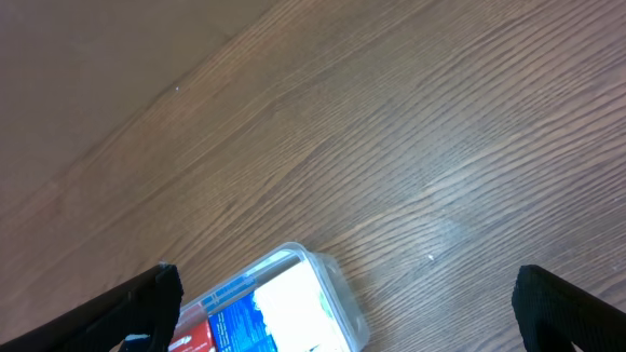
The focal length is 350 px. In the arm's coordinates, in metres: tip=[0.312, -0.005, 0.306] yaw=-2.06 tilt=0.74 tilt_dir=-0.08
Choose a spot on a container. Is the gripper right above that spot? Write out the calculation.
Container: at (291, 254)
Spot straight below the gripper: (441, 252)
Gap right in the image ≈ -0.153 m
Gap up in the image ≈ -0.002 m
Image right, in the arm's axes = (cos(yaw), sin(yaw)) = (cos(-2.06), sin(-2.06)) = (-0.470, -0.883)
Image up, in the arm's axes = (-sin(yaw), cos(yaw)) = (0.883, -0.470)
Move = gap right · image right + gap up · image up = -0.153 · (-0.470, -0.883) + (-0.002) · (0.883, -0.470) = (0.070, 0.136) m
Goal = tip + move = (0.312, -0.005) + (0.070, 0.136) = (0.382, 0.131) m
Length of the move = √(0.070² + 0.136²) = 0.153 m
Lined up (within 0.02 m)? 0.153 ≥ 0.02, so no
